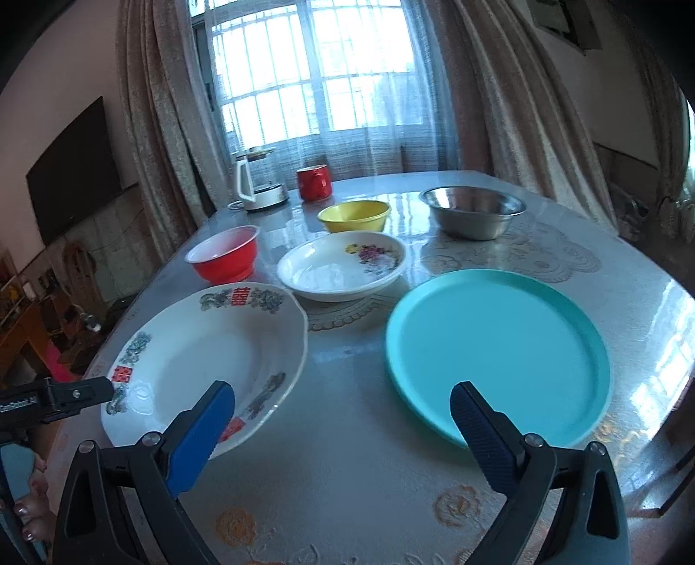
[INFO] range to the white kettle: 710 millimetres
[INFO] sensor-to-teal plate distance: 186 millimetres
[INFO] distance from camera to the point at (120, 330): 313 millimetres
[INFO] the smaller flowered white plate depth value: 329 millimetres
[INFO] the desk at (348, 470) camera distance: 139 millimetres
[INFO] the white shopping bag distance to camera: not in view
